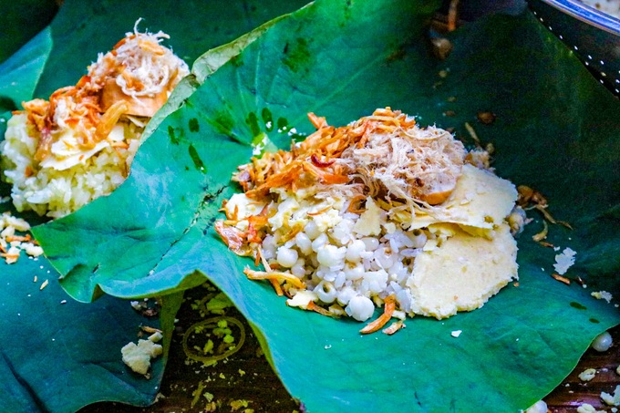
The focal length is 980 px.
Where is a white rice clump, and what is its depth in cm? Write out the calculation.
Position in the image: (341, 251)
Opposite edges: (226, 203), (408, 278)
Size in pixels = √((408 - 226)² + (278 - 203)²) = 197 px
Real size ≈ 9.0 cm
Distance from the camera = focal length × real size / size in pixels = 980 × 9.0 / 197 = 44.8 cm
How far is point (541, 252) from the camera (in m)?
0.463
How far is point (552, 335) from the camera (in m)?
0.420
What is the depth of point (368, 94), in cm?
53.9
